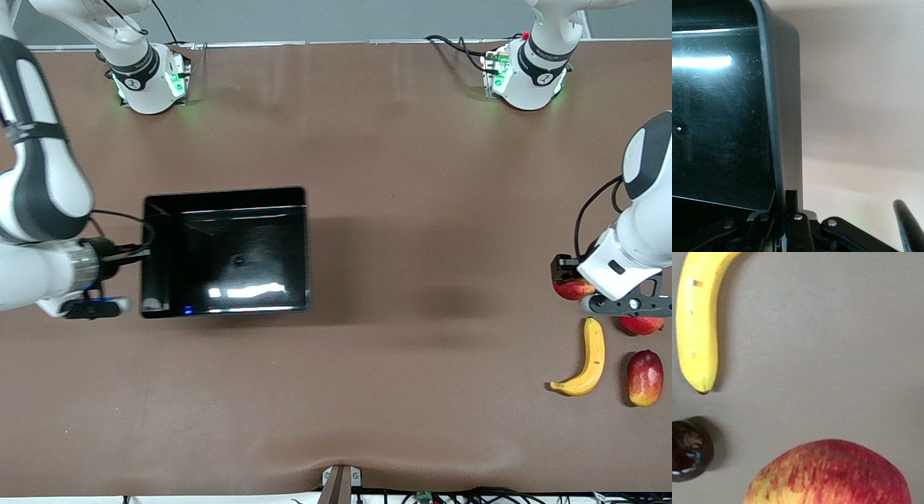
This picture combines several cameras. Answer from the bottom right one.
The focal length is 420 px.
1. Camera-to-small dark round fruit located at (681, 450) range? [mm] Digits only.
411
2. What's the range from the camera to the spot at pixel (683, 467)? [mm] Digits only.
414
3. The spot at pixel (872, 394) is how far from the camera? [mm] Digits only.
415
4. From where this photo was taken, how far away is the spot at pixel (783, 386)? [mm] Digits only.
432
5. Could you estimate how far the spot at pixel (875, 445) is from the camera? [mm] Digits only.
422
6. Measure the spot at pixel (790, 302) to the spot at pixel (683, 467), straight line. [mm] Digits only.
191
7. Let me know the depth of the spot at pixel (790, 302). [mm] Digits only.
418
